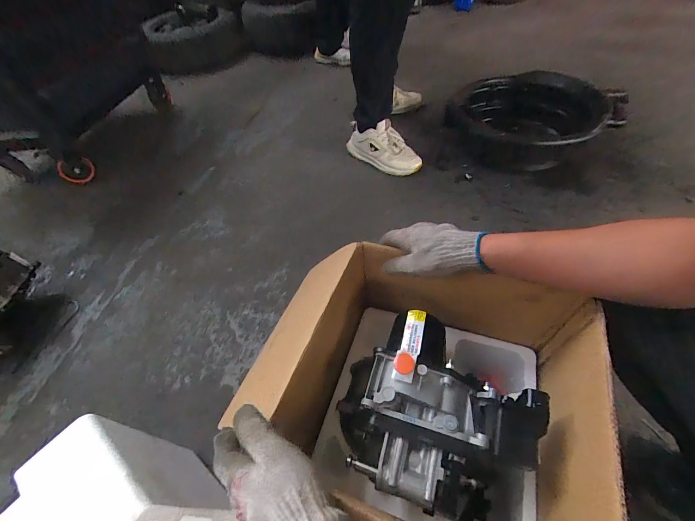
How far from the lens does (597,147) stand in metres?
1.040

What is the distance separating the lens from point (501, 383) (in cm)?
53.6

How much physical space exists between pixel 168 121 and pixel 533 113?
154.3cm

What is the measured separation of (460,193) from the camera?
100.4 cm

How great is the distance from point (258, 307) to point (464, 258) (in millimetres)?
547

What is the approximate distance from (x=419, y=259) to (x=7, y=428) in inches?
35.18

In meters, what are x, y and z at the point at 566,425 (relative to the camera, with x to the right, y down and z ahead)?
(0.252, 0.190, 0.361)

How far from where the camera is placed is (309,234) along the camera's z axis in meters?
0.909

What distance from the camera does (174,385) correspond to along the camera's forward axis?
0.659m

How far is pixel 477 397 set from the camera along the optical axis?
389 mm

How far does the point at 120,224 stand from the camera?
121.9 cm

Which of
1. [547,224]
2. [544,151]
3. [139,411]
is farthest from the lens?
[544,151]

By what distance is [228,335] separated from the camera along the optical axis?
28.63 inches

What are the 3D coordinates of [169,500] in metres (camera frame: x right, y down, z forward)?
(-0.195, 0.264, 0.343)

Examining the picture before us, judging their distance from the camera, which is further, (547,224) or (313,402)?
(547,224)

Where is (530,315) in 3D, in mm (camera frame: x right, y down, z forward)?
(264, 79, 454)

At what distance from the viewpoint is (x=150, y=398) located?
2.149 feet

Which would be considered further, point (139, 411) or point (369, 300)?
point (139, 411)

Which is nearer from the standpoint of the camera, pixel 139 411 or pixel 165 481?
pixel 165 481

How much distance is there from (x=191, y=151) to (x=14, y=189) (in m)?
0.584

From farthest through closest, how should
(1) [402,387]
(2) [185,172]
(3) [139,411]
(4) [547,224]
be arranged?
(2) [185,172]
(4) [547,224]
(3) [139,411]
(1) [402,387]

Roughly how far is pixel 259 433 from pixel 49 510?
0.818 feet

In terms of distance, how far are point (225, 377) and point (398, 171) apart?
79.8 cm
